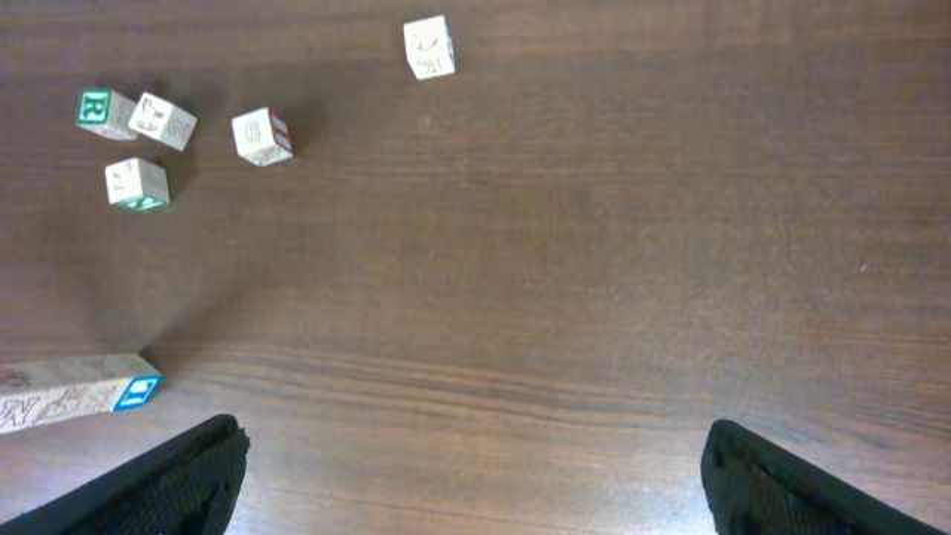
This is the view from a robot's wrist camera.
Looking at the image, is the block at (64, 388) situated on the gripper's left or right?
left

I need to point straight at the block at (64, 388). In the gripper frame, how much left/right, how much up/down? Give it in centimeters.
26.2 cm left, then 12.8 cm down

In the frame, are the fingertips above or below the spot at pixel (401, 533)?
above

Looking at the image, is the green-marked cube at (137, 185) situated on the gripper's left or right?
left

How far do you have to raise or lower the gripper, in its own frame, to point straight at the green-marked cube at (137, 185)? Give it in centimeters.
2.6 cm down

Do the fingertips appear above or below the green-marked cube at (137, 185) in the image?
below

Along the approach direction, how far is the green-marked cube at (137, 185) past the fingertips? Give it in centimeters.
29.2 cm

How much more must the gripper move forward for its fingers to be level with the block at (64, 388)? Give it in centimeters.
17.2 cm

